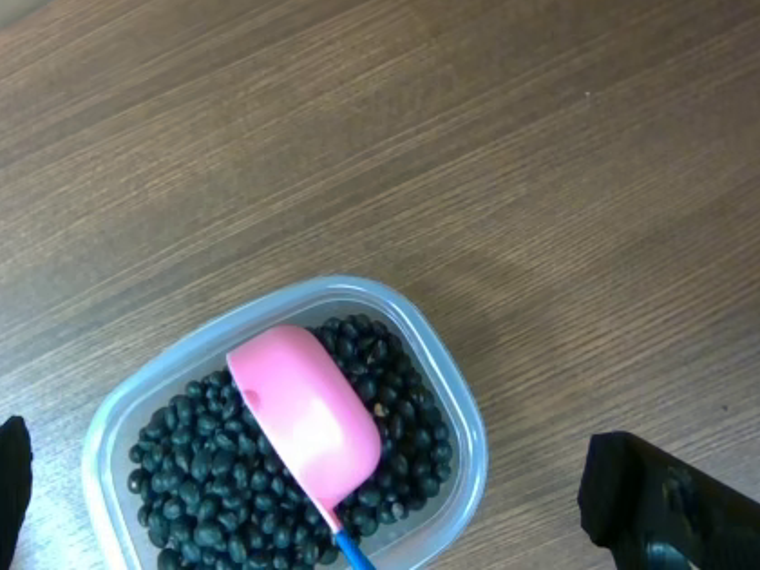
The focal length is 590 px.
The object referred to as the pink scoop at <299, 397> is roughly 2.8 in long.
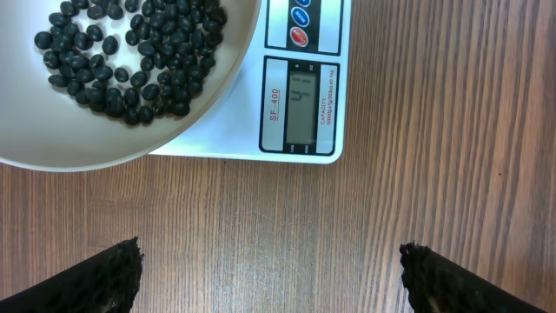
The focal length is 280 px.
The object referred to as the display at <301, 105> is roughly 2.0 in long.
